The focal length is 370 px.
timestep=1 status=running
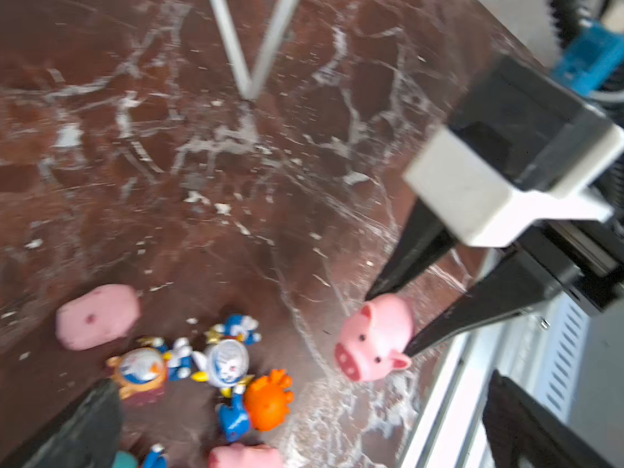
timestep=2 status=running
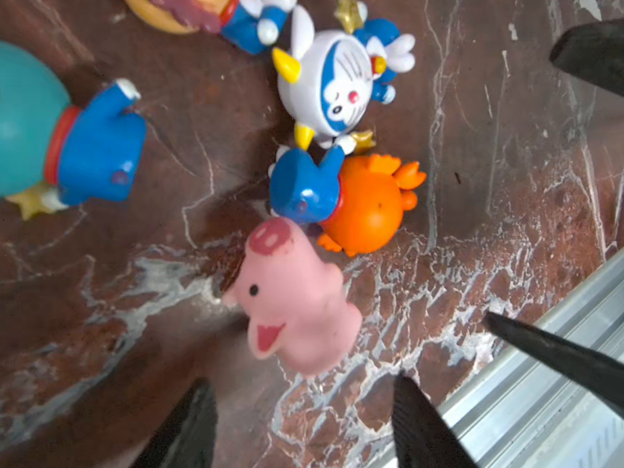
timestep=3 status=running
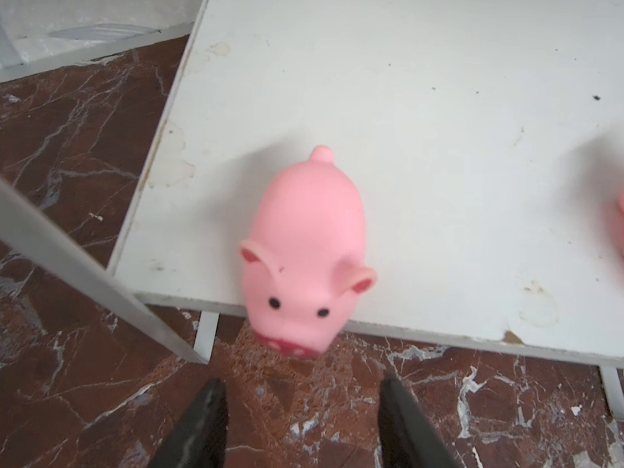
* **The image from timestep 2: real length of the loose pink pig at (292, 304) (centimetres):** 4.3
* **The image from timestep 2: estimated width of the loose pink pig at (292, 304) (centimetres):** 3.0
